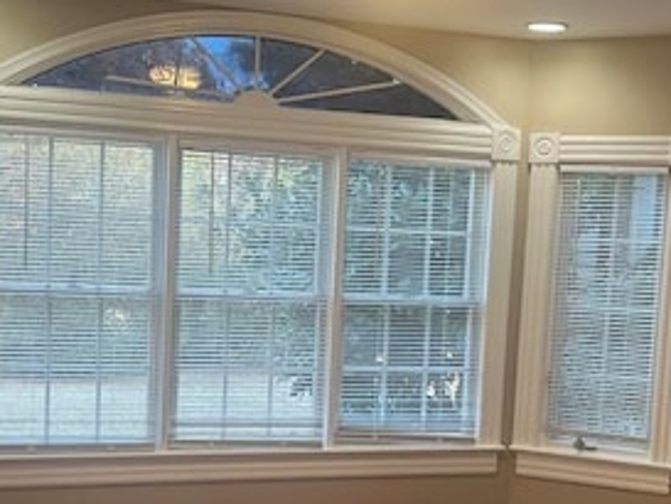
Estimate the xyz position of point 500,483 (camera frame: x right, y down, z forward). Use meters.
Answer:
(0.71, 0.99, 4.65)

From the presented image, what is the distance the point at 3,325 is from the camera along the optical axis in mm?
4038

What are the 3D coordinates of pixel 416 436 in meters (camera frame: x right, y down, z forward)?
(0.34, 0.78, 4.57)

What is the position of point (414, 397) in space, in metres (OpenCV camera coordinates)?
(0.33, 0.61, 4.58)

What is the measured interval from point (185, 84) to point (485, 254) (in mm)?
1397

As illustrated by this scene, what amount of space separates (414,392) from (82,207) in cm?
154

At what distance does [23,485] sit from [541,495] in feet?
6.99

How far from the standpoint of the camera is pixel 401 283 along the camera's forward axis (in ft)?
14.9

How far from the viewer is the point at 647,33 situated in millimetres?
4388

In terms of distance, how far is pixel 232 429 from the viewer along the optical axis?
14.2 feet

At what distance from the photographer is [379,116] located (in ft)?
14.6

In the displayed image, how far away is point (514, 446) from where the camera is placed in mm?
4630

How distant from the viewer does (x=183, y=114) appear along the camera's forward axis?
4.19 meters

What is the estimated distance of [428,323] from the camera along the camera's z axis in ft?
15.0

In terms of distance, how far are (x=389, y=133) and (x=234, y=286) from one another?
87 cm

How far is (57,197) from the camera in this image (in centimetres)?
409

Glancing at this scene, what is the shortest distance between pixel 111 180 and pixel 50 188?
0.73ft

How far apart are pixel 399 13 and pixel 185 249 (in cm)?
120
